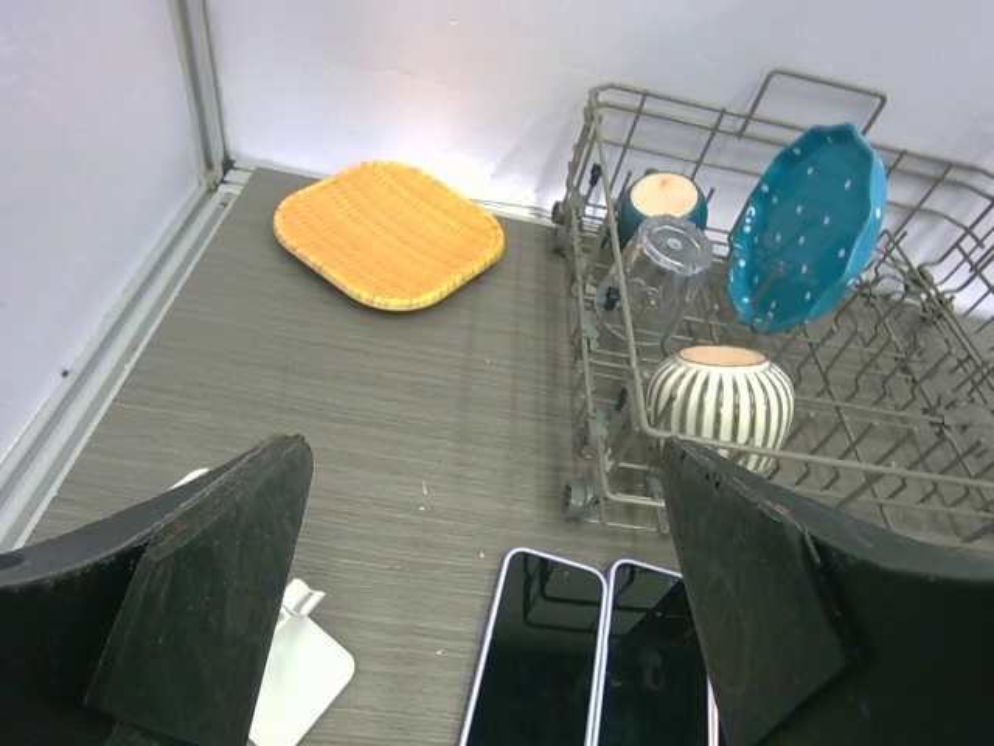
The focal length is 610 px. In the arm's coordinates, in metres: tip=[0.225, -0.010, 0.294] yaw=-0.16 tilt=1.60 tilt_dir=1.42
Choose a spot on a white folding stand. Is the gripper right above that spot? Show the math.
White folding stand: at (308, 669)
Where the gripper would land: (399, 720)
Error right in the picture ≈ -0.056 m
Error up in the picture ≈ 0.023 m
Picture right, in the arm's axes = (cos(yaw), sin(yaw)) = (cos(-0.16), sin(-0.16)) = (0.987, -0.159)
Picture up, in the arm's axes = (-sin(yaw), cos(yaw)) = (0.159, 0.987)
Move = error right × picture right + error up × picture up = -0.056 × (0.987, -0.159) + 0.023 × (0.159, 0.987) = (-0.052, 0.032) m
Target = tip + move = (0.225, -0.010) + (-0.052, 0.032) = (0.173, 0.022) m
Distance to move = √((-0.052)² + 0.032²) = 0.061 m
Lined up (within 0.02 m)? 0.061 ≥ 0.02, so no
